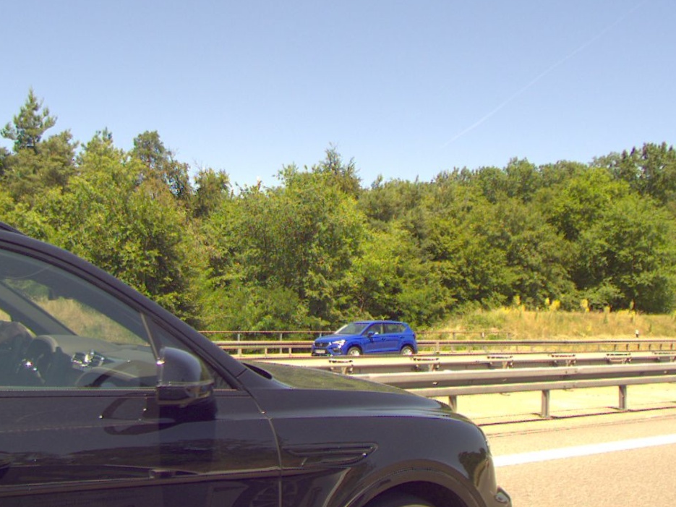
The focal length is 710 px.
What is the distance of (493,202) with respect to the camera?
71030 millimetres

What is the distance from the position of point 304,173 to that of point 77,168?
63.9 ft

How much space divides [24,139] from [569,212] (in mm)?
55894

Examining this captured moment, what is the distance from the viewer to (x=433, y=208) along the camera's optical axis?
229 ft

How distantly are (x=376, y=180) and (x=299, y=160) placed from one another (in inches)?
599

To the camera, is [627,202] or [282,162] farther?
[627,202]

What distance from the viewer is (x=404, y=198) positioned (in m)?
68.3

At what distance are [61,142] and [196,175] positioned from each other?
31942 millimetres

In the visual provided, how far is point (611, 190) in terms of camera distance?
83.1m

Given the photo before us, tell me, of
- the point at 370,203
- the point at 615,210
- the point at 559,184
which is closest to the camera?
the point at 370,203

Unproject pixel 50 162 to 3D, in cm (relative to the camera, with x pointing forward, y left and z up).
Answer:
(4233, 1787, 553)

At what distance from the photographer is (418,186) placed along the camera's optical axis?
67.9 metres

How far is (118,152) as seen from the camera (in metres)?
41.1

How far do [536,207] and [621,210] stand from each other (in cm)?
742

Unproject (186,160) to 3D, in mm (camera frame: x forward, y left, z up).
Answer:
(73626, 15928, 9327)

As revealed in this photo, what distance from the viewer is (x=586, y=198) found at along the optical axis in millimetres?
79602

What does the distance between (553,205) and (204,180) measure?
37012 millimetres

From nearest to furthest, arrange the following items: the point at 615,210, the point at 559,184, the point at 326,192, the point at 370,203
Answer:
the point at 326,192 → the point at 370,203 → the point at 615,210 → the point at 559,184

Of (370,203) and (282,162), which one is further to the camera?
(370,203)

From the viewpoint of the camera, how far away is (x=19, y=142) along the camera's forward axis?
151ft

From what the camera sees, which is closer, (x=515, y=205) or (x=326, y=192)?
(x=326, y=192)

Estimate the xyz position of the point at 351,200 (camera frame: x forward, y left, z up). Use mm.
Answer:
(68534, -921, 4668)

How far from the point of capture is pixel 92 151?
4178cm
